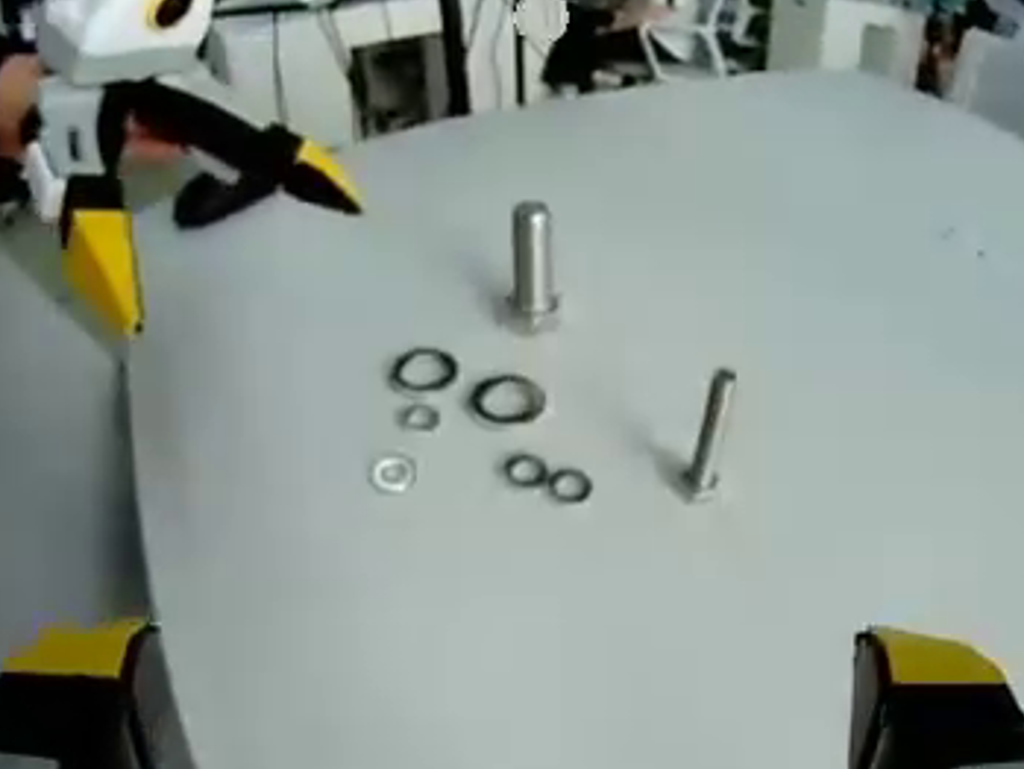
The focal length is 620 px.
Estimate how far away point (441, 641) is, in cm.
19.9
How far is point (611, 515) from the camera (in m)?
0.237
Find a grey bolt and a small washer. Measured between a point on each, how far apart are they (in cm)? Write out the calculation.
Grey bolt: at (535, 300), depth ≈ 32.5 cm
Small washer: at (426, 368), depth ≈ 31.5 cm
Difference across the image ≈ 6.6 cm
Depth difference = 32.5 - 31.5 = 1.0 cm
Distance = √(difference across the image² + depth difference²) = √(6.6² + 1.0²) = 6.7 cm
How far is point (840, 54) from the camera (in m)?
2.513
